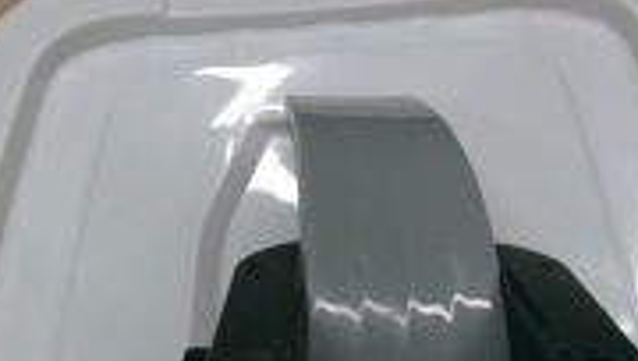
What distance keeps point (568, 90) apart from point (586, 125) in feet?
0.034

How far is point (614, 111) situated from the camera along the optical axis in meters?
0.162

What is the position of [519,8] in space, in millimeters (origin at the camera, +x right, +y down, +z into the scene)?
(46, -39, 181)

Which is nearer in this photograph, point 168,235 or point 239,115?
point 168,235

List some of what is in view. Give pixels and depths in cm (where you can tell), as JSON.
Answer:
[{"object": "grey strap handle", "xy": [395, 309]}, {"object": "lid", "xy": [111, 185], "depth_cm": 16.1}]

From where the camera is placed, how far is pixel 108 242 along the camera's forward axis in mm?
148

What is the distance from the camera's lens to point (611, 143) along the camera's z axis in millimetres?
156

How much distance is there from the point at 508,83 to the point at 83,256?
0.095 meters

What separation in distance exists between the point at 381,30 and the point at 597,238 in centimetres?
7.2

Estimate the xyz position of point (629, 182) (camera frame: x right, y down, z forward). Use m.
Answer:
(0.059, 0.000, 0.147)

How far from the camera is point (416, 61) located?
0.572 feet

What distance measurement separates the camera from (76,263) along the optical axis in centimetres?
14.4

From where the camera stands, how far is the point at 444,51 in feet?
0.577

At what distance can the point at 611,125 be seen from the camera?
0.160 metres

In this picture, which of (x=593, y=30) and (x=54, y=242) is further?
(x=593, y=30)

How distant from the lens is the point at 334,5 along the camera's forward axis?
0.590ft

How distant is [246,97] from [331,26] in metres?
0.027
